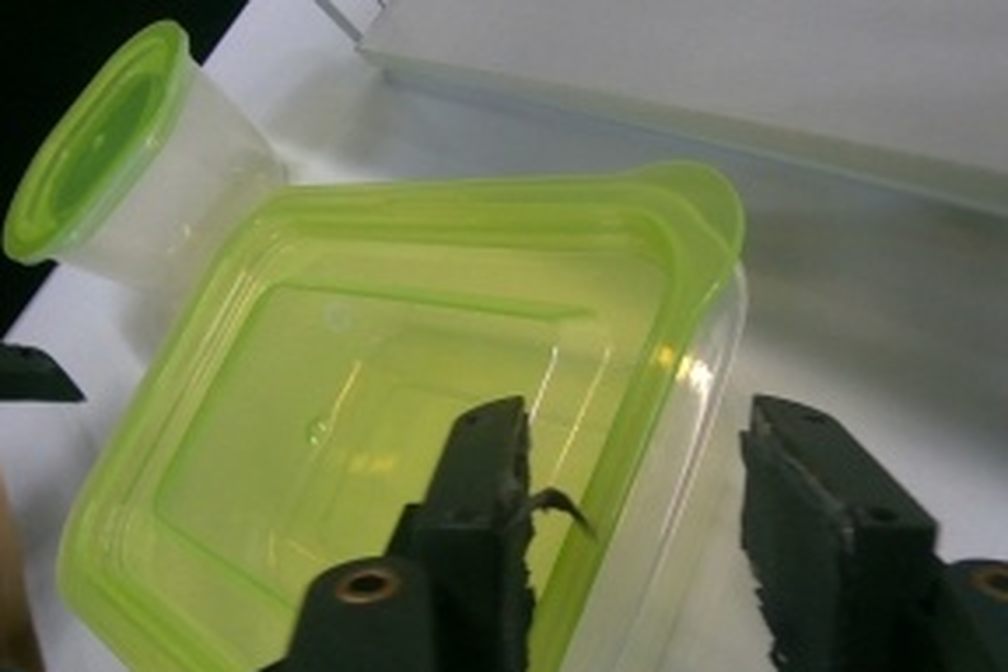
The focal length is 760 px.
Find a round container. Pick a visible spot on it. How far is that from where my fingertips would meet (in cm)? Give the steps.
Where the fingertips would meet: pixel (632, 460), depth ≈ 11.2 cm
Round container: pixel (155, 166), depth ≈ 25.9 cm
Ahead = object depth - fingertip depth = 25.9 - 11.2 = 14.7 cm
Right of the fingertips ≈ -15.2 cm
Down from the fingertips ≈ -9.2 cm
Straight-line distance = sqrt(ahead^2 + right^2 + down^2) = sqrt(14.7^2 + (-15.2)^2 + (-9.2)^2) = 23.1 cm
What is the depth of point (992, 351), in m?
0.129
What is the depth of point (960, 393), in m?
0.129
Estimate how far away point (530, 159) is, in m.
0.224
